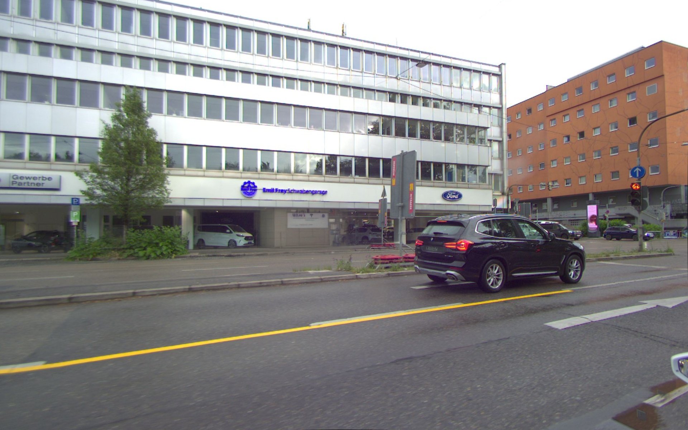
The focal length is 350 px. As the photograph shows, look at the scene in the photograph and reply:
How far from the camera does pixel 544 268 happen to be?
27.8ft

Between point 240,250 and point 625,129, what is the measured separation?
64414 mm

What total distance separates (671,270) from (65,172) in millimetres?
29592

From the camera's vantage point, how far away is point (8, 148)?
24.9m

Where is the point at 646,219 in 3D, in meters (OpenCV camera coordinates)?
(44.07, 0.27, 51.77)

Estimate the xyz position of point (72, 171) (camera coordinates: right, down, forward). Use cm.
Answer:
(-1709, -274, 2200)

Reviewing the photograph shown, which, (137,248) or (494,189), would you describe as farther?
(494,189)

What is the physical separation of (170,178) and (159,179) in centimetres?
291

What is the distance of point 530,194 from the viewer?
2926 inches

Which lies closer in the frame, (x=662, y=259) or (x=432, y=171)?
(x=662, y=259)

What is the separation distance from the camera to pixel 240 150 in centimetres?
2575

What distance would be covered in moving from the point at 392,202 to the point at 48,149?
27444 mm

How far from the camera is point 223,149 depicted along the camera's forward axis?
2539cm

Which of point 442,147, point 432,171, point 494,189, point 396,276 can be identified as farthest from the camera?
point 494,189

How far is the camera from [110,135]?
19.9 meters

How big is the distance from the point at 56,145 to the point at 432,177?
1174 inches

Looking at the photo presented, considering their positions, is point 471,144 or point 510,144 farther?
point 510,144

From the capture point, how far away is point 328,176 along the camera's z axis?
1092 inches

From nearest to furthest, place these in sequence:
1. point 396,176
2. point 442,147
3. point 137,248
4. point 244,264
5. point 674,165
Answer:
point 396,176 → point 244,264 → point 137,248 → point 442,147 → point 674,165

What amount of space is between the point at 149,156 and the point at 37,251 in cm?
999

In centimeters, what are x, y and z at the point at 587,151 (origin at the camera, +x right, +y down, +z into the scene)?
(4300, -1142, 6286)

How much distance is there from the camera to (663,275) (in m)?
9.50

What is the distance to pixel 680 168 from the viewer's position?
53.7 m
